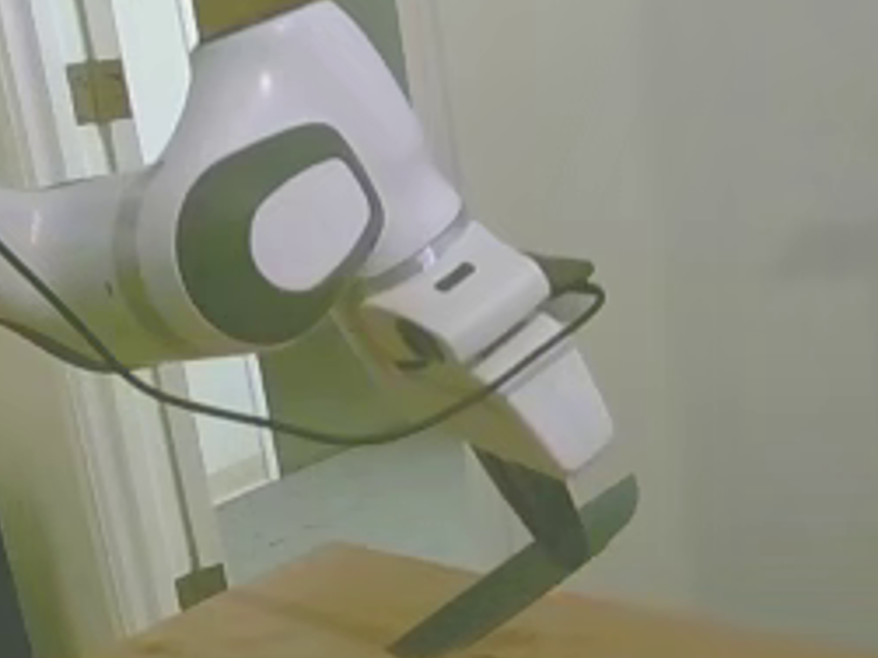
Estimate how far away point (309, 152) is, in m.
0.601
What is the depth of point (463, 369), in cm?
65.6
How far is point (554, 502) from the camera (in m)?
0.762
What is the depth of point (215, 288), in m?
0.577
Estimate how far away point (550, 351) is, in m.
0.654
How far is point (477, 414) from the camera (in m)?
0.710
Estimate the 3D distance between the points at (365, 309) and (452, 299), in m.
0.050
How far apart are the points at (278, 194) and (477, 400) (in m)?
0.163
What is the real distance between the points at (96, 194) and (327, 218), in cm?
11.8
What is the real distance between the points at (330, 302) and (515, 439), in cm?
12.7
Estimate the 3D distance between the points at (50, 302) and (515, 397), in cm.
22.2
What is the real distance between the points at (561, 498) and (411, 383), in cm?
10.6
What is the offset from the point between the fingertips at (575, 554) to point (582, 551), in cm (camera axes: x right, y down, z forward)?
0.4, -0.3, -0.9
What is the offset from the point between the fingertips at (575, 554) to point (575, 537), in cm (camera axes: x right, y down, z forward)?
0.0, -1.2, -1.5
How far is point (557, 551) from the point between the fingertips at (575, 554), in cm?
2.3
